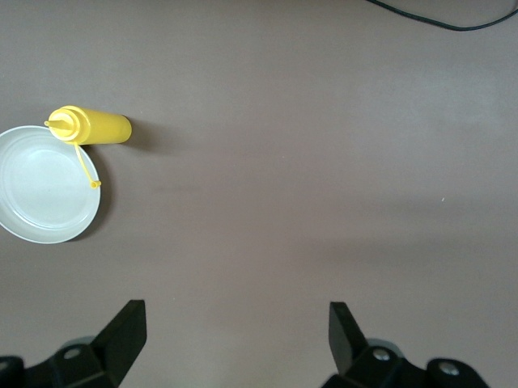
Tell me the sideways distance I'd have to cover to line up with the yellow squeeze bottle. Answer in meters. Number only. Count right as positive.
-0.207

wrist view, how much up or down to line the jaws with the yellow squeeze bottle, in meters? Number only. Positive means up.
0.118

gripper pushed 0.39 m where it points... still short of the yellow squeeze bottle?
no

